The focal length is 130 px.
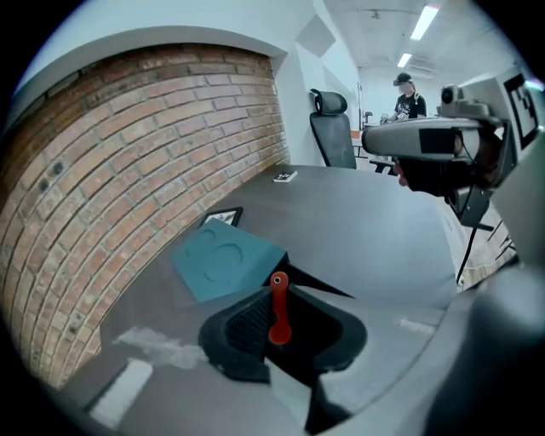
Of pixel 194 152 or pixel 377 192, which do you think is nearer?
pixel 377 192

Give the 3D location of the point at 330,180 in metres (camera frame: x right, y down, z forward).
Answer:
(0.226, -0.159, 0.471)

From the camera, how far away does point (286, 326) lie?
3.66 inches

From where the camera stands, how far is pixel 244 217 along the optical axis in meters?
0.406

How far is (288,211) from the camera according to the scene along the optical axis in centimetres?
38.0

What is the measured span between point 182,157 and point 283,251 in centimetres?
46.5

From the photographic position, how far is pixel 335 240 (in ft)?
0.881

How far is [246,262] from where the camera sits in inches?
8.06

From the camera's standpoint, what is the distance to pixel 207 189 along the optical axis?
1.584ft

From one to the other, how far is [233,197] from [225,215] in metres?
0.133

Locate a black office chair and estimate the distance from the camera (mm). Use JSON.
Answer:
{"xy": [332, 129], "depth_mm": 625}

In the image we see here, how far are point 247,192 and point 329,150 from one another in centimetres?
52.5

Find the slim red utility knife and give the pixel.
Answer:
[278, 309]

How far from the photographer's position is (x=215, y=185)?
1.666ft

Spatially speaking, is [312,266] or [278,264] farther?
[312,266]

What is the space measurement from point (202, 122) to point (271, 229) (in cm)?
47.7

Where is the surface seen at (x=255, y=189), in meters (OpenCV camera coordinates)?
(-0.080, -0.132, 0.539)

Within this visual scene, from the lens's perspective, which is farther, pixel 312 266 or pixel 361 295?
pixel 312 266

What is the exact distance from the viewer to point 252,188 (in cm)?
55.2
